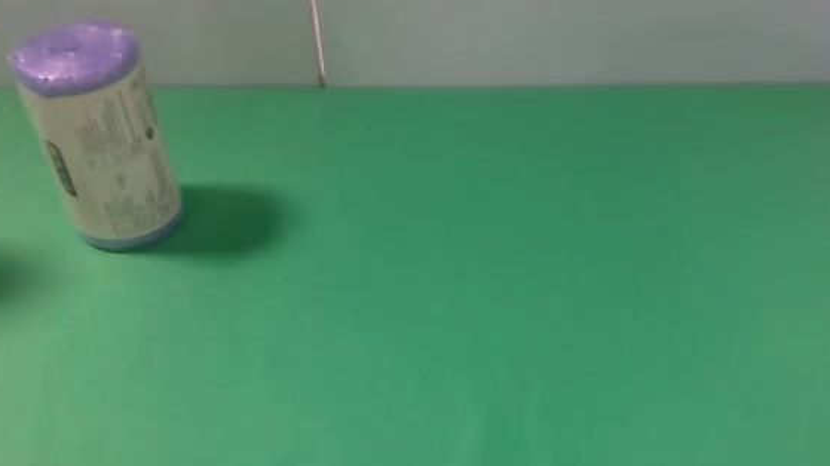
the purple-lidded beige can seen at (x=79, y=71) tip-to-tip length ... 12 cm.
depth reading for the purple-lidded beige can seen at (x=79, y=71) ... 44 cm.
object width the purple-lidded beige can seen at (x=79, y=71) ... 6 cm.
